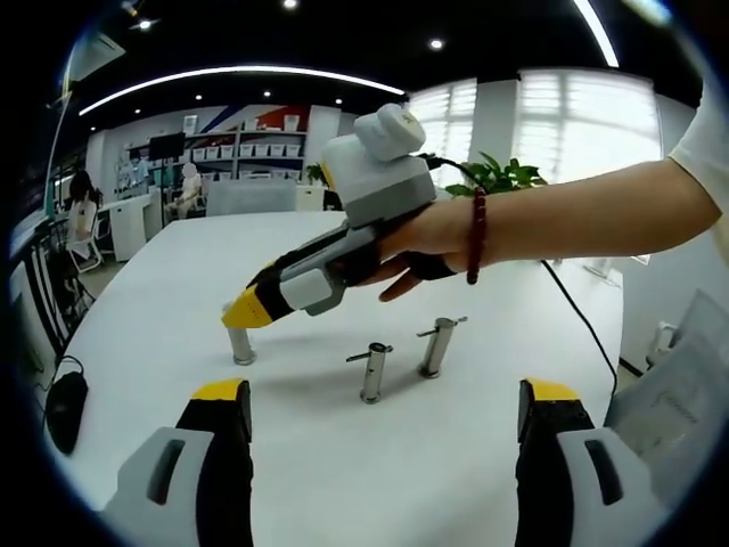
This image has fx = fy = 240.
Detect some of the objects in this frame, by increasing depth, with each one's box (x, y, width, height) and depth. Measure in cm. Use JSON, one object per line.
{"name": "silver metal faucet", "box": [346, 342, 47, 63], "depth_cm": 19.3}
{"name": "silver metal faucet", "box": [417, 317, 51, 62], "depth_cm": 21.5}
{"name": "green potted plant", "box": [445, 152, 102, 44], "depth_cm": 76.4}
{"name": "white office chair", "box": [206, 179, 90, 38], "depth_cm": 88.8}
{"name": "green potted plant", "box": [305, 163, 23, 24], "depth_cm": 304.9}
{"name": "white storage box", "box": [205, 146, 15, 14], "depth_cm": 349.9}
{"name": "white storage box", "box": [239, 145, 15, 12], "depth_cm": 381.6}
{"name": "white storage box", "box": [284, 115, 16, 17], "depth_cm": 409.6}
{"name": "white storage box", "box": [285, 145, 16, 12], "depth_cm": 429.9}

